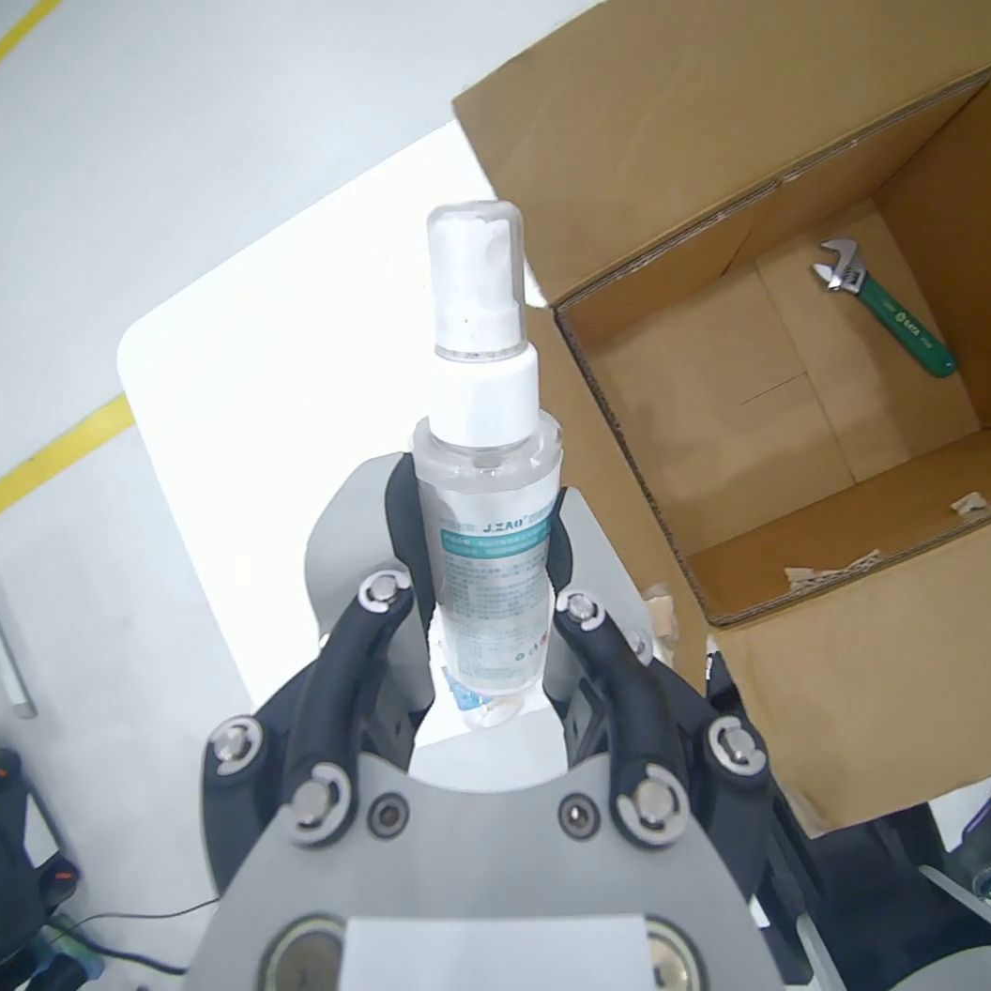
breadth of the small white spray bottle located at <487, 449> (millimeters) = 37
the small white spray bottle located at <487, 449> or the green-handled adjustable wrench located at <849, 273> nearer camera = small white spray bottle
